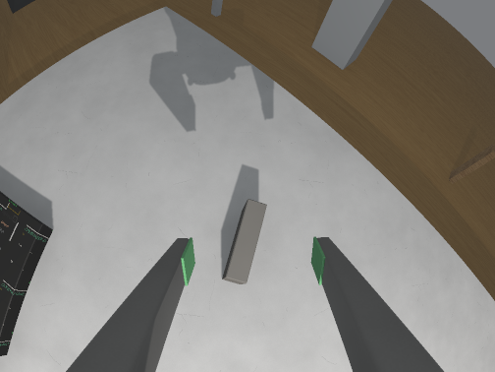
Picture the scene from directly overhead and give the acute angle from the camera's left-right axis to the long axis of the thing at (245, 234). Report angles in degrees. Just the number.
75

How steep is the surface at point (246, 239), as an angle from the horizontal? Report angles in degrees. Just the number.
0

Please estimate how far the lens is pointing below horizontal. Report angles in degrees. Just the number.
65

